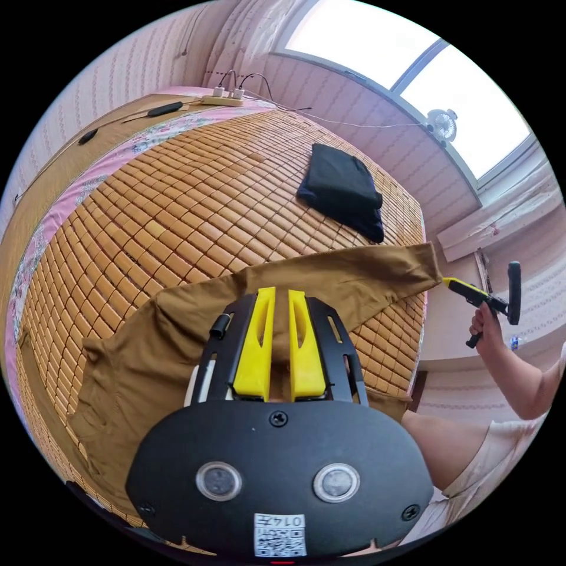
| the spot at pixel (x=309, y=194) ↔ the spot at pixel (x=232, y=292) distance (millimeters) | 215 |
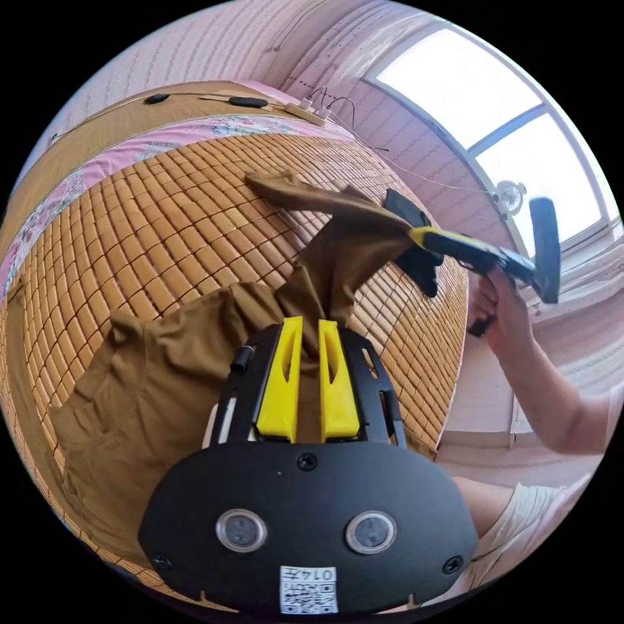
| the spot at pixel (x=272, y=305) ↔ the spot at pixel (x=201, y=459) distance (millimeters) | 161 |
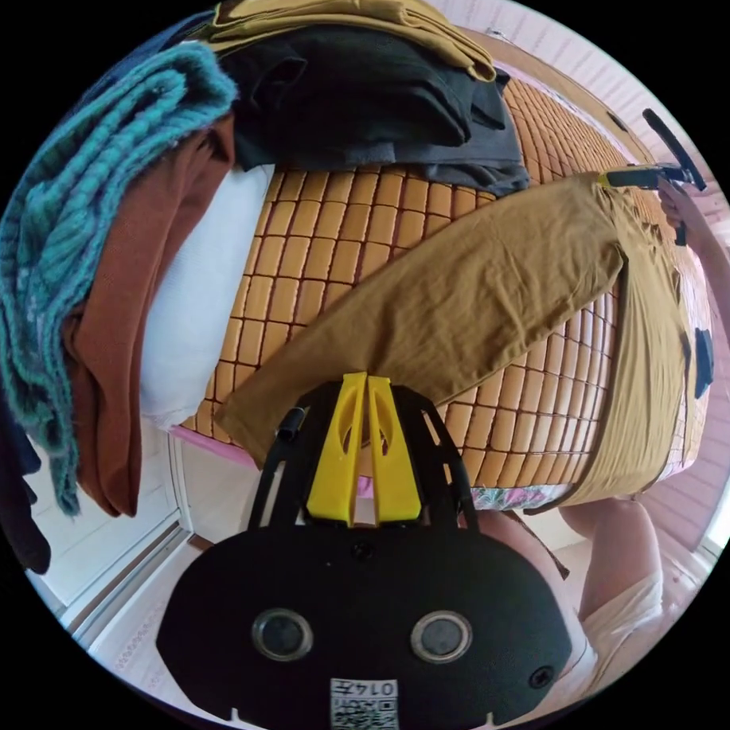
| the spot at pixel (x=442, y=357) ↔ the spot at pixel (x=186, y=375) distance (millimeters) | 195 |
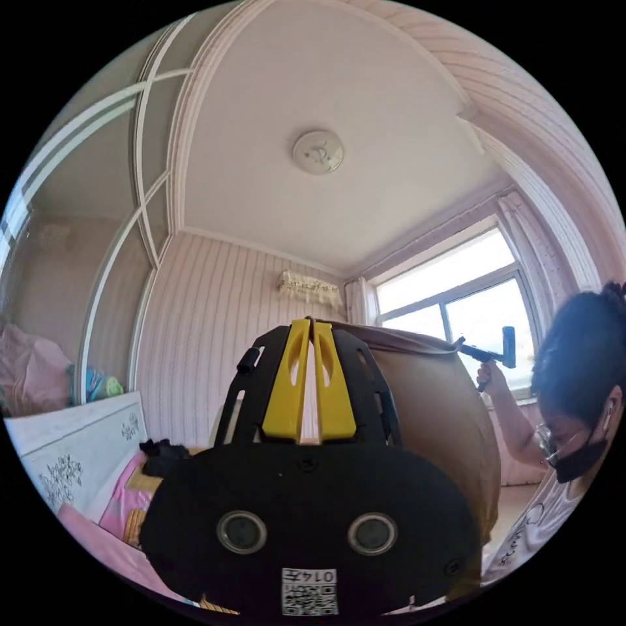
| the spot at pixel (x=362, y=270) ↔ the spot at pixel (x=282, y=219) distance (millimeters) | 1456 |
